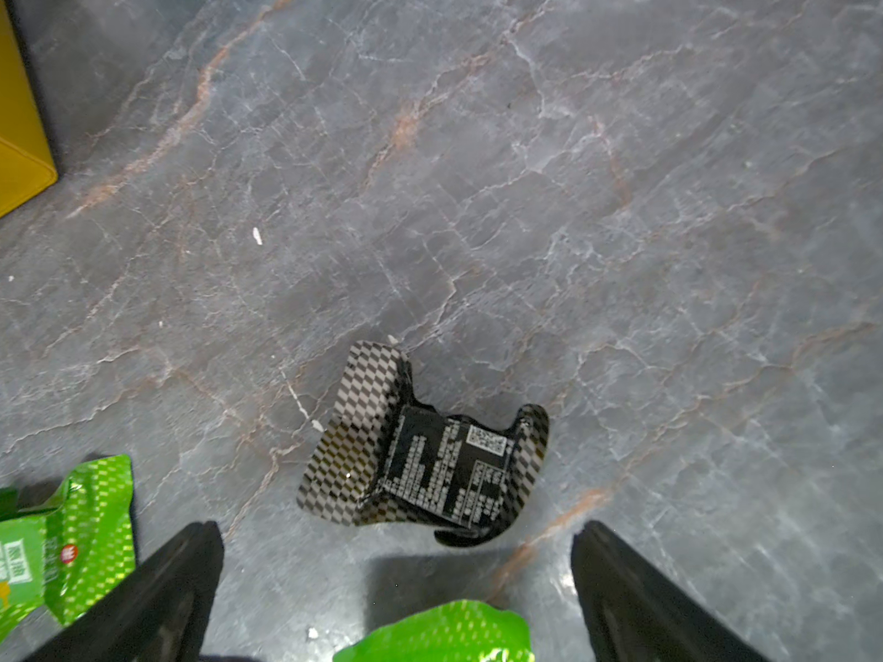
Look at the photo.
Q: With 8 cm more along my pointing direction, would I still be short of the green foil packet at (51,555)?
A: no
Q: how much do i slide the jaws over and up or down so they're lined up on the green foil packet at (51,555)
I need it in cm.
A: left by 14.7; down by 6.2
